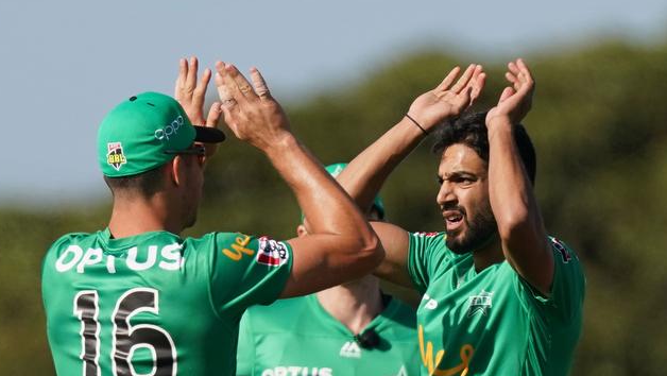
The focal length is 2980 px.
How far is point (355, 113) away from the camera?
36219 mm

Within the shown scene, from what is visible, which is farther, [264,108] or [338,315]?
[338,315]

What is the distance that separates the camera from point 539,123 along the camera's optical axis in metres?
34.5

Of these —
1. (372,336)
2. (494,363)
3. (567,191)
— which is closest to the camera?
(494,363)

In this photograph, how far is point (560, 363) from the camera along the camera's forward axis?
555 inches

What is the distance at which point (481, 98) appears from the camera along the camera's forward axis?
3428 centimetres

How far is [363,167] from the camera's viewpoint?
15.2 m

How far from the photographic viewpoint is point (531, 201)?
44.2 ft

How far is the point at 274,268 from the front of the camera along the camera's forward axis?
39.4 feet

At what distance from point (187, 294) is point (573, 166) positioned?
74.4 feet

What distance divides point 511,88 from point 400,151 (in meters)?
0.95

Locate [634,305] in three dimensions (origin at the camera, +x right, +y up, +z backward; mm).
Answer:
(3299, -1286, -32598)

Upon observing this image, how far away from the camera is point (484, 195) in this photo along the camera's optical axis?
15009 millimetres

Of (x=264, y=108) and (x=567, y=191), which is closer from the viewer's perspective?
(x=264, y=108)

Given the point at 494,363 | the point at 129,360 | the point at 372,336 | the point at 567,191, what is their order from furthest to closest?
the point at 567,191, the point at 372,336, the point at 494,363, the point at 129,360

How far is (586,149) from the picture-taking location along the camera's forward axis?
1360 inches

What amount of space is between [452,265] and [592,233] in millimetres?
18171

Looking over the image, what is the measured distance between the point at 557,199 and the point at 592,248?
0.69 metres

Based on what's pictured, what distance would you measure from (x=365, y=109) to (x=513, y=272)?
71.5ft

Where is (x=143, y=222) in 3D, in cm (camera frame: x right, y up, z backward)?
(-78, -14, -1222)

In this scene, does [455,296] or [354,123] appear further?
[354,123]

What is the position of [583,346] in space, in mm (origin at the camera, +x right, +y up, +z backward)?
(2703, -1716, -32160)

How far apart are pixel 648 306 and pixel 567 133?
2.94m
